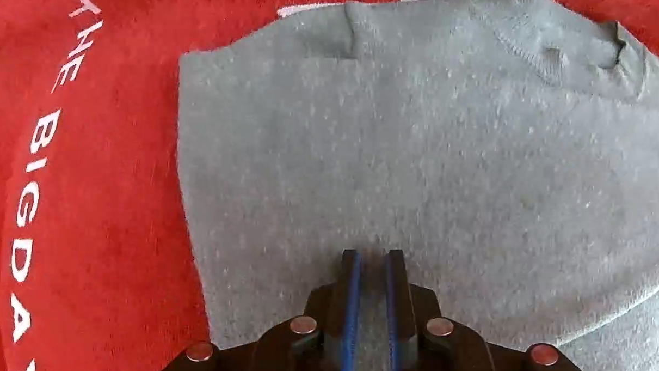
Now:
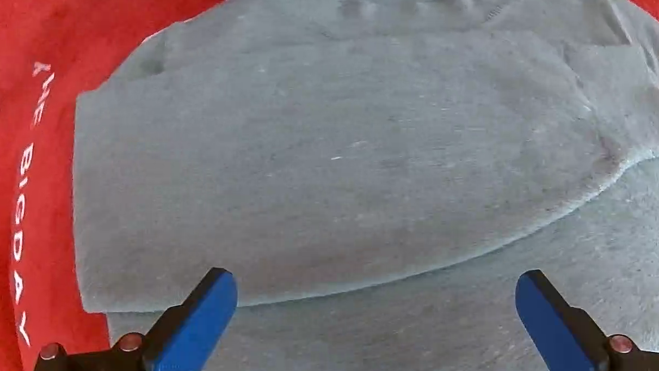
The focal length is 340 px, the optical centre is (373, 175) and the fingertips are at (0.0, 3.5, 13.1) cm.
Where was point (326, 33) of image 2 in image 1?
[540, 74]
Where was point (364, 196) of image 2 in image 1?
[606, 242]
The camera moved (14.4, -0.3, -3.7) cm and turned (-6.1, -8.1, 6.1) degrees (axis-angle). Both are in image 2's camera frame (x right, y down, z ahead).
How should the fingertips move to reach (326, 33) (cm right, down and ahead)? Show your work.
Match in image 1: (540, 74)
Lens distortion: too large to triangulate
Depth ≈ 18.7 cm
Right of the camera ≈ -2.8 cm
Down from the camera ≈ -8.4 cm
Offset = (right, down, depth) - fingertips = (-2.8, -8.4, 18.7) - (0.0, 3.5, 13.1) = (-2.8, -11.9, 5.6) cm
Between the fingers? no
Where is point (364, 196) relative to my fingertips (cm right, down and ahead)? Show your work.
Match in image 1: (606, 242)
Lens distortion: too large to triangulate
Depth ≈ 16.2 cm
Right of the camera = (x - centre x) · depth / focal length = (364 - 373) · 16.2 / 340 = -0.4 cm
Down from the camera = (y - centre y) · depth / focal length = (196 - 175) · 16.2 / 340 = 1.0 cm
Offset = (right, down, depth) - fingertips = (-0.4, 1.0, 16.2) - (0.0, 3.5, 13.1) = (-0.4, -2.5, 3.1) cm
Between the fingers? no
